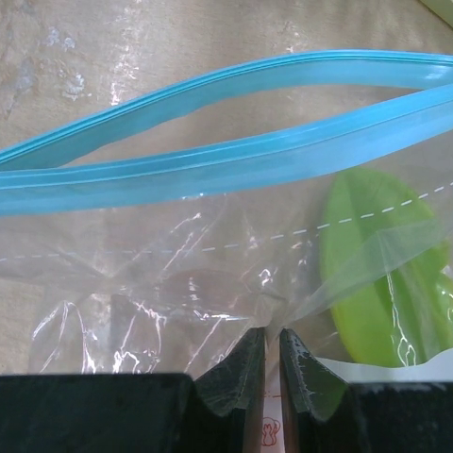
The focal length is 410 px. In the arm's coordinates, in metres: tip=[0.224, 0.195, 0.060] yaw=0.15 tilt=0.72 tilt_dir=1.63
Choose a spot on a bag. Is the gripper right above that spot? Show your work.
Bag: at (360, 226)
Where the gripper would land: (262, 304)
Offset right in the image ≈ 0.039 m
Offset up in the image ≈ 0.038 m
Image right, in the arm's axes = (cos(yaw), sin(yaw)) = (cos(0.15), sin(0.15)) = (0.989, 0.149)
Image up, in the arm's axes = (-sin(yaw), cos(yaw)) = (-0.149, 0.989)
Move = offset right × image right + offset up × image up = 0.039 × (0.989, 0.149) + 0.038 × (-0.149, 0.989) = (0.033, 0.043) m
Target = tip + move = (0.224, 0.195) + (0.033, 0.043) = (0.257, 0.238) m
Length of the move = √(0.033² + 0.043²) = 0.054 m
Lined up (within 0.02 m)? 0.054 ≥ 0.02, so no
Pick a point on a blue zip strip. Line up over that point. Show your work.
Blue zip strip: at (305, 151)
Where the gripper would land: (262, 304)
Offset right in the image ≈ 0.003 m
Offset up in the image ≈ 0.055 m
Image right, in the arm's axes = (cos(yaw), sin(yaw)) = (cos(0.15), sin(0.15)) = (0.989, 0.149)
Image up, in the arm's axes = (-sin(yaw), cos(yaw)) = (-0.149, 0.989)
Move = offset right × image right + offset up × image up = 0.003 × (0.989, 0.149) + 0.055 × (-0.149, 0.989) = (-0.005, 0.055) m
Target = tip + move = (0.224, 0.195) + (-0.005, 0.055) = (0.219, 0.250) m
Length of the move = √((-0.005)² + 0.055²) = 0.055 m
Lined up already (within 0.02 m)? 0.055 ≥ 0.02, so no
